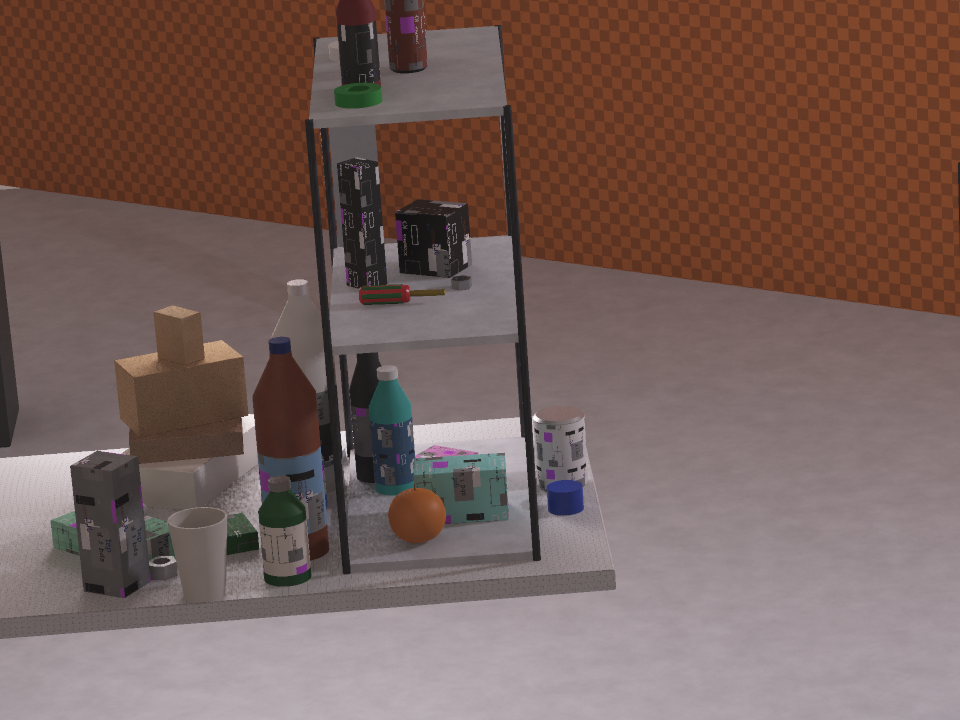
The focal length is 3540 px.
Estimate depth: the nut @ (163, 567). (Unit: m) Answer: around 4.87m
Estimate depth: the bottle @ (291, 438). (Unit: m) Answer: around 4.85m
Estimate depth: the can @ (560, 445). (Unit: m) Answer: around 5.07m
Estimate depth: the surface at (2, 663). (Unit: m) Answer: around 6.34m
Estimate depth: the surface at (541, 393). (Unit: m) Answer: around 7.56m
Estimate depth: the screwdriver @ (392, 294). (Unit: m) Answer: around 4.90m
